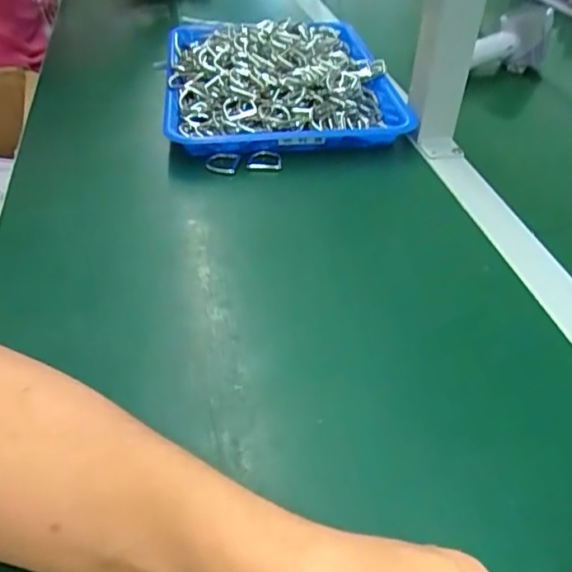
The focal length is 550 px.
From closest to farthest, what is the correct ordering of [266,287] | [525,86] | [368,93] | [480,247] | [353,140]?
1. [266,287]
2. [480,247]
3. [353,140]
4. [368,93]
5. [525,86]

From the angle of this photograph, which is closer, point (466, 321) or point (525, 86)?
point (466, 321)

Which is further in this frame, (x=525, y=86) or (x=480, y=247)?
(x=525, y=86)

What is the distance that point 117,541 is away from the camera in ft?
0.687

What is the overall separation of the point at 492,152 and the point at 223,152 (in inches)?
18.41

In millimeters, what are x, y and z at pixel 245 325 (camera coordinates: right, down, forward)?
(-28, 28, 380)

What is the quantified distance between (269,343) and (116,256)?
0.193 metres

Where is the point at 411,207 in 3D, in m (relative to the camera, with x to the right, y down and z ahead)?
(0.113, -0.071, 0.493)

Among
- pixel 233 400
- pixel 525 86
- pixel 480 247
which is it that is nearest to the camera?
pixel 233 400

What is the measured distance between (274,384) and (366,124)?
310 mm

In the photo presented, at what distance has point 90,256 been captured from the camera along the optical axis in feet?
1.585

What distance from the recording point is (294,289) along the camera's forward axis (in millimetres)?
418

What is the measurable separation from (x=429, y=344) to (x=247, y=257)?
0.164 meters

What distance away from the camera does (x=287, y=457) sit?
0.317m

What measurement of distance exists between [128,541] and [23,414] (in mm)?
75

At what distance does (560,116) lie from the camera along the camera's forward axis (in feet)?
2.529

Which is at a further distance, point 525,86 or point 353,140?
point 525,86

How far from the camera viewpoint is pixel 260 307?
0.397 metres

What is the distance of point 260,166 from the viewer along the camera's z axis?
525mm

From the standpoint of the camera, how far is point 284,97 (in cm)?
55.4

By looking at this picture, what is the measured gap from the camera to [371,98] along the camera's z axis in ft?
2.001

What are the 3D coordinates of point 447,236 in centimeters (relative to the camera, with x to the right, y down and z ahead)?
(14.0, -4.3, 47.6)

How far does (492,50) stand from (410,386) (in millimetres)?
492
